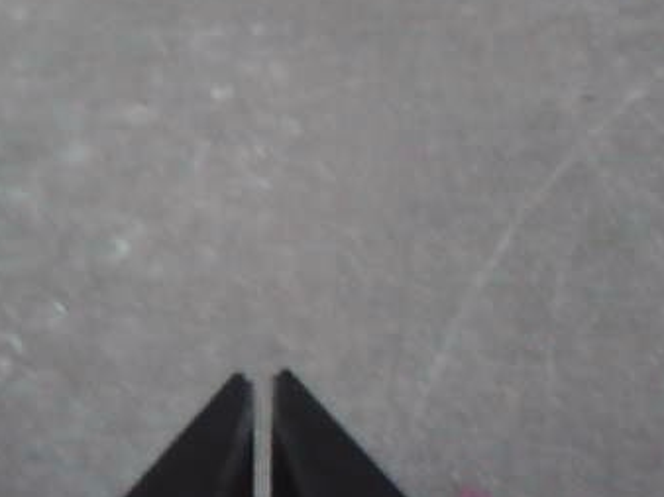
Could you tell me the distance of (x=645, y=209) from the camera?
0.377 m

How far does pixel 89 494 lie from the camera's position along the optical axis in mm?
256

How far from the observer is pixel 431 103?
44.9 cm

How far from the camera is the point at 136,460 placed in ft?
0.870

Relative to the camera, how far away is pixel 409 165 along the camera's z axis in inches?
15.81

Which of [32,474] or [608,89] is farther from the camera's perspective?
[608,89]

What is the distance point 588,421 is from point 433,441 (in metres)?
0.049

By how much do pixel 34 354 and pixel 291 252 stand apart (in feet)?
0.344

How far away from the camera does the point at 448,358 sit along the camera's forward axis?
30.5 centimetres

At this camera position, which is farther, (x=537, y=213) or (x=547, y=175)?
(x=547, y=175)

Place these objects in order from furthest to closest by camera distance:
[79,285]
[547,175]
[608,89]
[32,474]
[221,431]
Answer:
[608,89]
[547,175]
[79,285]
[32,474]
[221,431]

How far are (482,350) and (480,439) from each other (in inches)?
1.51

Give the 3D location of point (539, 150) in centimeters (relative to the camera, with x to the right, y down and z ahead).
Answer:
(9.5, -4.6, 41.5)

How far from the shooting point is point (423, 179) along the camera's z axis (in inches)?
15.46

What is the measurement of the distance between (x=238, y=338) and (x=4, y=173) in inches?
6.09

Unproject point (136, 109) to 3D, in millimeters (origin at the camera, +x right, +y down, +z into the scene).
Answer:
(-99, -71, 440)

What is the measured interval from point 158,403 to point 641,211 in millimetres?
214

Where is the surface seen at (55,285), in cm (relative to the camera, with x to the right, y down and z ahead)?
(-10.4, 1.4, 32.8)

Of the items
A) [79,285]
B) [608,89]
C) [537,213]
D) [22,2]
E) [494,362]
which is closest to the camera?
[494,362]

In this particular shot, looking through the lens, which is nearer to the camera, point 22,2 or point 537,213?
point 537,213

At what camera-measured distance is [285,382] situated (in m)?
0.120

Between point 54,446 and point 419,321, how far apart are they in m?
0.130

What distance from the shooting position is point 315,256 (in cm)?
34.6
